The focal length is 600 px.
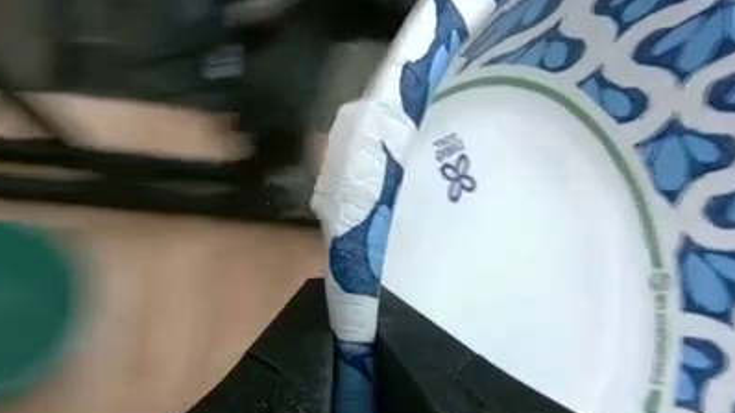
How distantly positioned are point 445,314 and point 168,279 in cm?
43.7

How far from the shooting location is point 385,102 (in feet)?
0.286

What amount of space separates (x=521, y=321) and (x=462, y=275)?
0.81 inches

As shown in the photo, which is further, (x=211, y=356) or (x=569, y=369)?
(x=211, y=356)

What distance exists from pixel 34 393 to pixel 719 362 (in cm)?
42.3

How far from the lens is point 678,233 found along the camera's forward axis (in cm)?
16.4

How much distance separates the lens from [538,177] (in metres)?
0.151

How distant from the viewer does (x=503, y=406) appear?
0.066 m

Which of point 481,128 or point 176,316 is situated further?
point 176,316

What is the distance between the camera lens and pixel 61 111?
0.635 m

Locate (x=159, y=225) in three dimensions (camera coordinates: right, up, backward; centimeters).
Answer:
(-20.3, -1.9, -56.8)

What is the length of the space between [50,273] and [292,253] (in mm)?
243

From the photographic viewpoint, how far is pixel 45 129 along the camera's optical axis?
555 mm

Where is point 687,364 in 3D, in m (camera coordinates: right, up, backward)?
(0.081, -0.040, -0.163)

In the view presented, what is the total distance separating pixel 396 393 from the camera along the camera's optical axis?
78 mm

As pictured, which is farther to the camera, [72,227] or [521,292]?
[72,227]

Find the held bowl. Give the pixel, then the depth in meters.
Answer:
[577, 212], 0.157 meters

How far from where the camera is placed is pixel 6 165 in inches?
21.29
